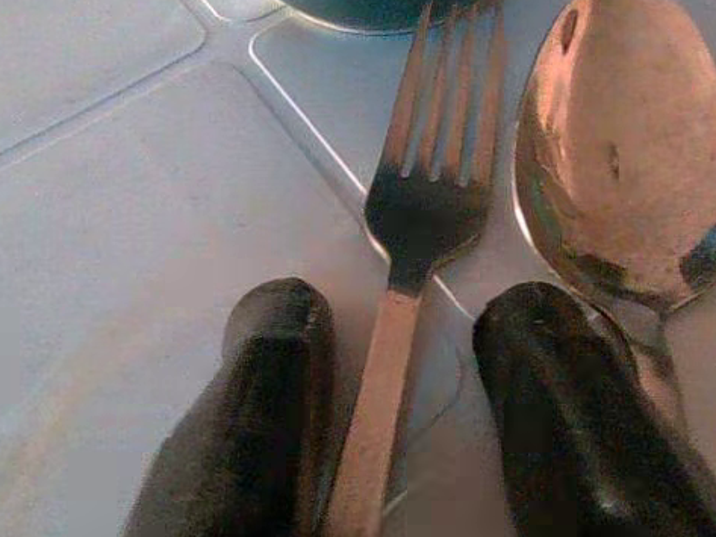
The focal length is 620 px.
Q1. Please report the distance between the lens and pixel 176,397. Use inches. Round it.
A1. about 4 inches

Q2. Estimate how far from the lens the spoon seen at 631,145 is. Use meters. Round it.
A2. about 0.11 meters

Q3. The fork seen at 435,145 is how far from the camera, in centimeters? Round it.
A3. about 12 centimeters

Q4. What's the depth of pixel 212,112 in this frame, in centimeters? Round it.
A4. about 13 centimeters

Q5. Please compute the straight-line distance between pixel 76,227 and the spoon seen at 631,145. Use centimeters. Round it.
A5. about 10 centimeters

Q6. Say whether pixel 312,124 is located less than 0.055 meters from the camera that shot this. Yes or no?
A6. no

